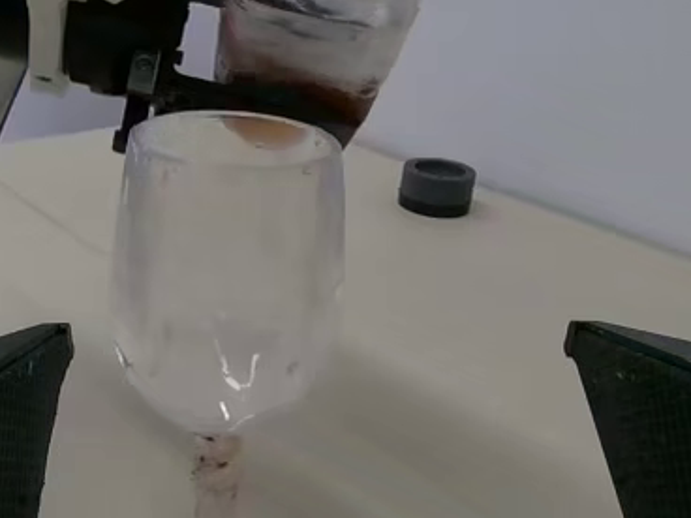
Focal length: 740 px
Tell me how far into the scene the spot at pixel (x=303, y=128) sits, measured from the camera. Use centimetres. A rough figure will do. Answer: The camera is 19 cm from the spot at pixel (x=303, y=128).
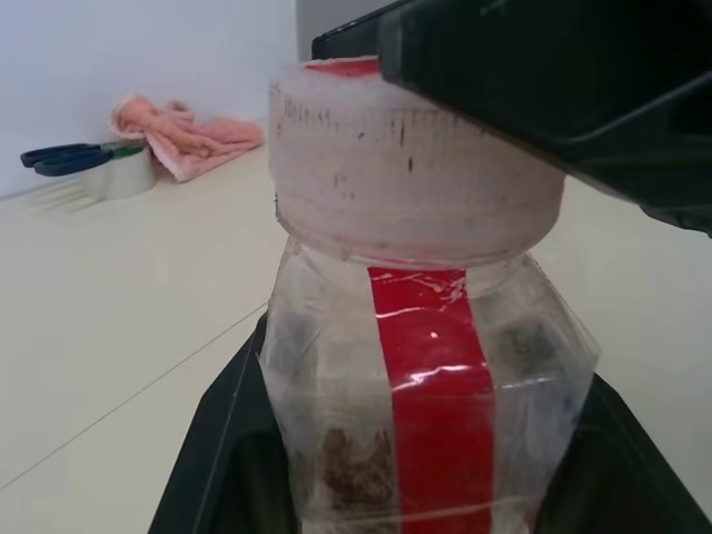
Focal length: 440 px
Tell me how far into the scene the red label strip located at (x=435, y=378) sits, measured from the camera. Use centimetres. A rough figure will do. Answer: The camera is 5 cm from the red label strip located at (x=435, y=378).
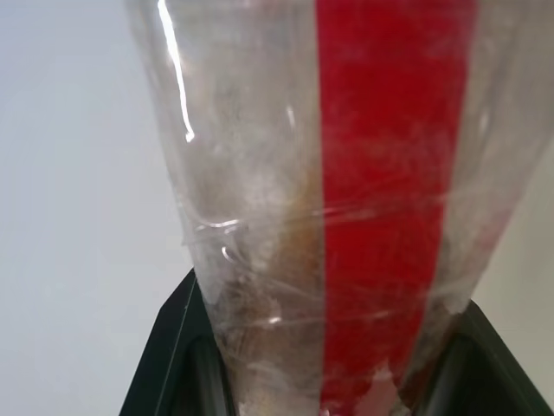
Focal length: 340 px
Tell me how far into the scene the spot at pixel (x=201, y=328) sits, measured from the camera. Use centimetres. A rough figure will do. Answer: The camera is 7 cm from the spot at pixel (x=201, y=328).
